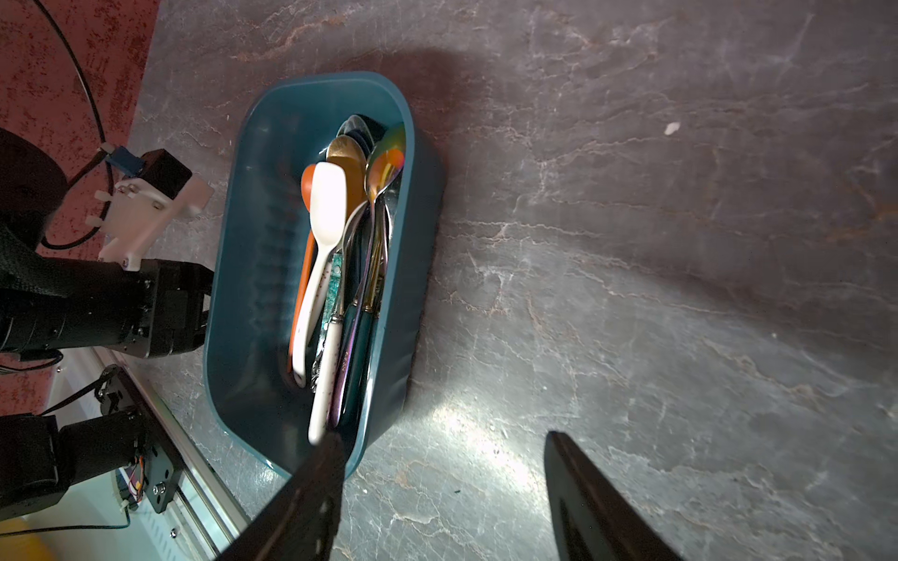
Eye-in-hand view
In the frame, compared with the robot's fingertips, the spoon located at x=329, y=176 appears higher.
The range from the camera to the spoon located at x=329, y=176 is 243 mm.
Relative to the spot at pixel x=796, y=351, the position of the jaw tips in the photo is lower.
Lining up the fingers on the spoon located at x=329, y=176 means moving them 90 mm to the left and 42 mm up.
